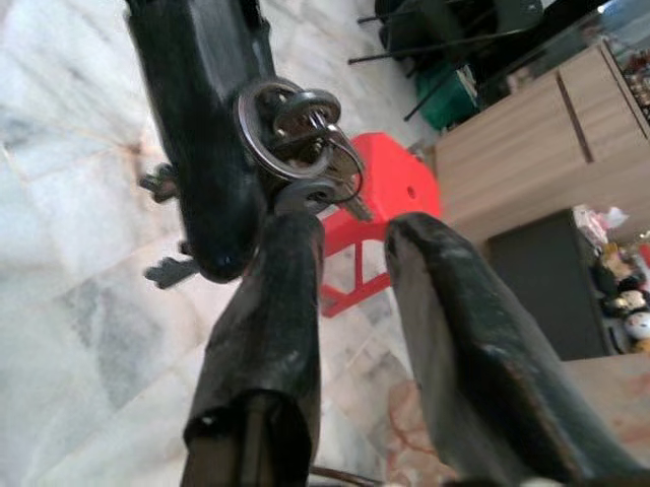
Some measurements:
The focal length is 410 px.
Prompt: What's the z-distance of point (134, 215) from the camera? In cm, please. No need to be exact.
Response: About 92 centimeters.

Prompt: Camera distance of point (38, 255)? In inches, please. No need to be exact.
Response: About 30 inches from the camera.

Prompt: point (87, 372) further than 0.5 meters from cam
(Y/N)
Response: Y

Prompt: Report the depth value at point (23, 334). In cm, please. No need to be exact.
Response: Depth: 70 centimeters.

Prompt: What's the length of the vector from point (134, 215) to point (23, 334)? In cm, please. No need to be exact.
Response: It comes to 32 centimeters.

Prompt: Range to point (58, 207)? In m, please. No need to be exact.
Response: The camera is 0.82 meters from point (58, 207).

